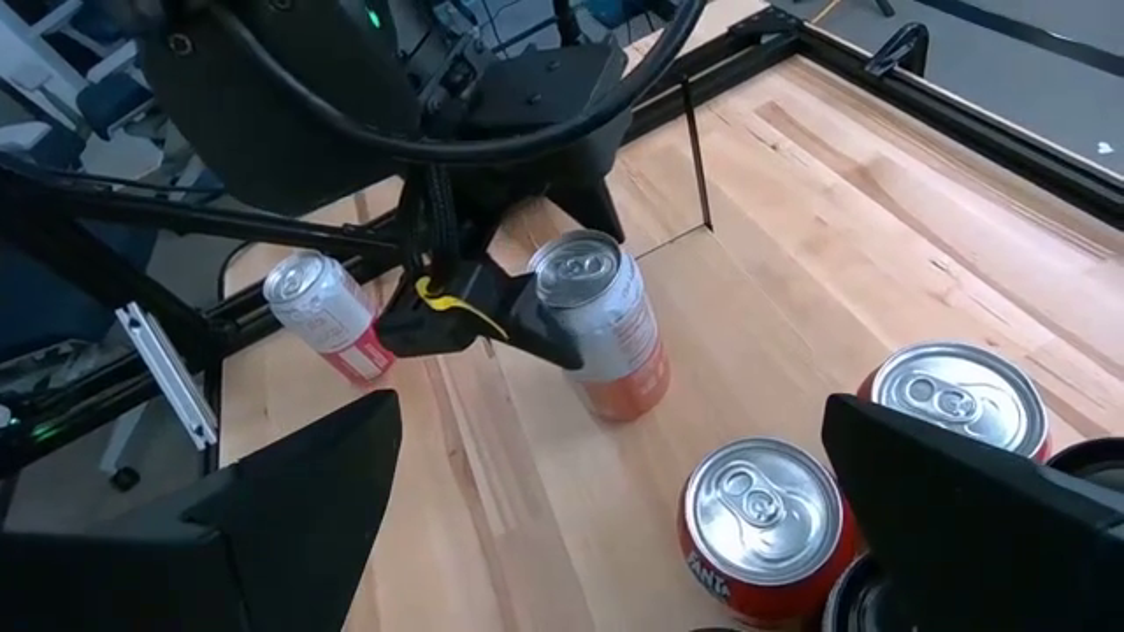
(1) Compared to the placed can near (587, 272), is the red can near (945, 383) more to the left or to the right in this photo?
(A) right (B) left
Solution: A
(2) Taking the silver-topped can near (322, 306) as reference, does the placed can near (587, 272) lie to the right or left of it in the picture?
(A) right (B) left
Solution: A
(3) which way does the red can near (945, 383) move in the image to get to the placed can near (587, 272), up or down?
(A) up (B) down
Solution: A
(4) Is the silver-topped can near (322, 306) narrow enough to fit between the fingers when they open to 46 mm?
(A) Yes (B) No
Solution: B
